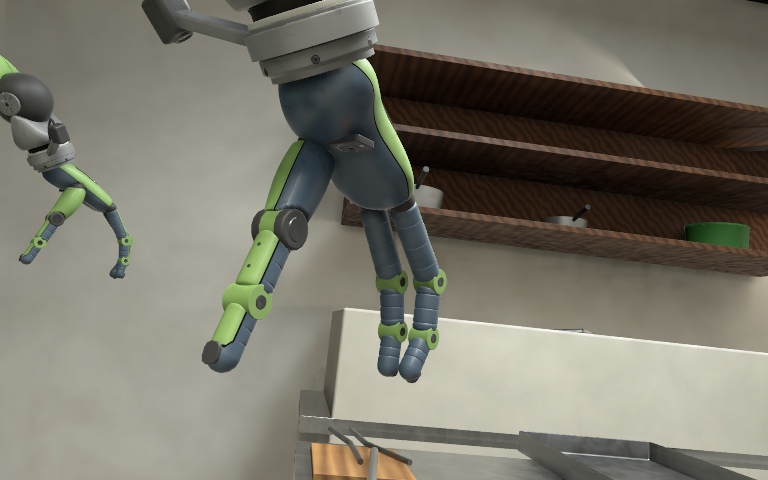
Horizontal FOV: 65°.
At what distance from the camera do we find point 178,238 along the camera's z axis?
8.481 ft

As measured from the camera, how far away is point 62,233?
252.3 centimetres

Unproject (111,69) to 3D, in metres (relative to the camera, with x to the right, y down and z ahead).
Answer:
(-1.201, -0.751, 2.640)

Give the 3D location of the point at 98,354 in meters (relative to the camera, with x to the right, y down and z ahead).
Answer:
(-1.183, 0.474, 2.481)

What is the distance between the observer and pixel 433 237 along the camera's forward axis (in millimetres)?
2739

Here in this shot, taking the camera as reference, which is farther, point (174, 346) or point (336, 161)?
point (174, 346)

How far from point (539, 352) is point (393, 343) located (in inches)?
66.04

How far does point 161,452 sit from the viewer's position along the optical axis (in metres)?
2.465

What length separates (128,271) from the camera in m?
2.540

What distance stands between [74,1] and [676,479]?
113.96 inches

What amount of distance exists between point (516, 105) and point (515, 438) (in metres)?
1.449

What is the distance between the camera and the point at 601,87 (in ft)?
7.823

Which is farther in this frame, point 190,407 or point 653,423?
point 190,407

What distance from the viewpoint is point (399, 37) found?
2.843 meters

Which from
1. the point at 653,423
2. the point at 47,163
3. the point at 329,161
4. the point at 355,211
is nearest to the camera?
the point at 329,161

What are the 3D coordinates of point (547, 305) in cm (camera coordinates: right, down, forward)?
(75.6, 30.3, 277.1)

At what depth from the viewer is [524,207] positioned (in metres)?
2.733

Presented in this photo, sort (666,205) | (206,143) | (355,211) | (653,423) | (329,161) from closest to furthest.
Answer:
(329,161) < (653,423) < (355,211) < (206,143) < (666,205)

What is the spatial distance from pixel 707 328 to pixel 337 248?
71.12 inches

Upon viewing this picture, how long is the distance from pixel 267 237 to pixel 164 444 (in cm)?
248.5

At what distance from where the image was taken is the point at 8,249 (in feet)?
8.158

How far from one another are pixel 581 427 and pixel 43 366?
2095 millimetres
